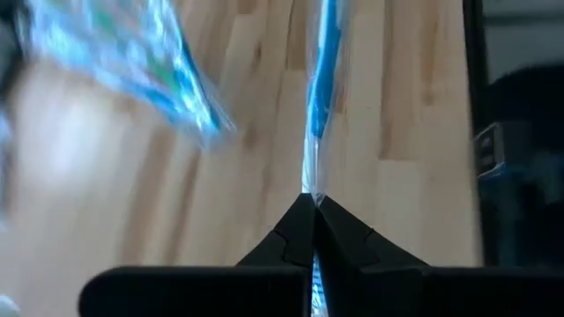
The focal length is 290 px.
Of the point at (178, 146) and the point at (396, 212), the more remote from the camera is the point at (178, 146).
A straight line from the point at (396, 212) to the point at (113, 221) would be 341 mm long.
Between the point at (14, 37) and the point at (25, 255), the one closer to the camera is the point at (25, 255).
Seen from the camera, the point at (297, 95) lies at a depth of 370 mm.
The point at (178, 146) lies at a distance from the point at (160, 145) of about 27 mm.
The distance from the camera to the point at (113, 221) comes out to 360 mm.
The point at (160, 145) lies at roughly 386 mm from the camera.
